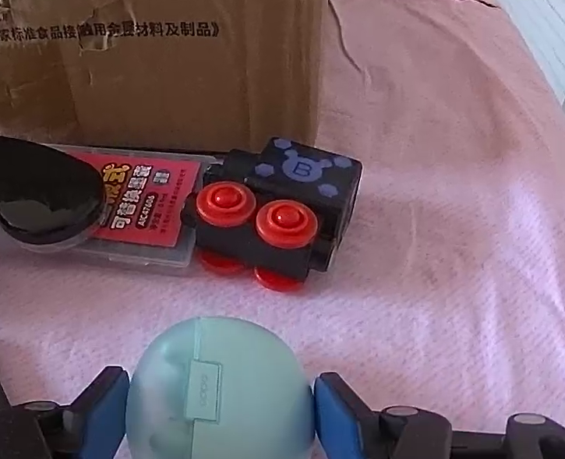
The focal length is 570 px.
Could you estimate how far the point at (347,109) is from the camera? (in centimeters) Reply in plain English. The distance from the camera to the point at (347,109) is 28 cm.
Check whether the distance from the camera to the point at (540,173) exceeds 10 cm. yes
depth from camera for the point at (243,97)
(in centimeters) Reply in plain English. The camera is separated from the point at (243,97) by 22 cm.
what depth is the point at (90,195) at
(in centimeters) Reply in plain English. The distance between the lens and the point at (90,195) is 20 cm.
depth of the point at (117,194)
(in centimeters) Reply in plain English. The camera sees the point at (117,194) at a depth of 22 cm.
